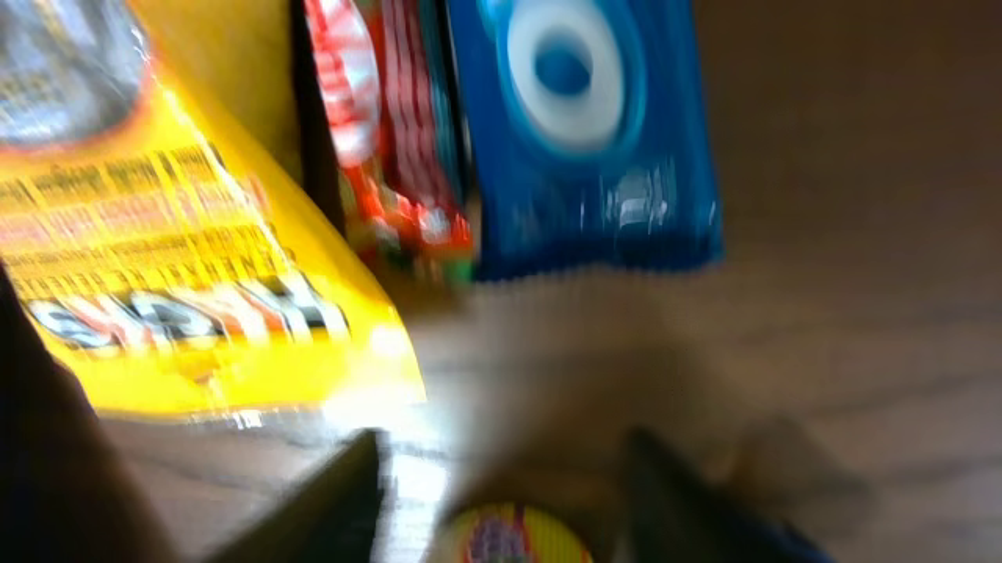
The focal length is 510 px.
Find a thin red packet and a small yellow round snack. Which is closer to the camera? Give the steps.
Thin red packet: pixel (385, 141), depth ≈ 11.4 cm
Small yellow round snack: pixel (509, 540), depth ≈ 14.9 cm
Comparison: 11.4 < 14.9
Closer to the camera: thin red packet
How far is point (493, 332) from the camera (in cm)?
14.5
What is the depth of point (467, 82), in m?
0.11
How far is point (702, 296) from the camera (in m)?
0.14
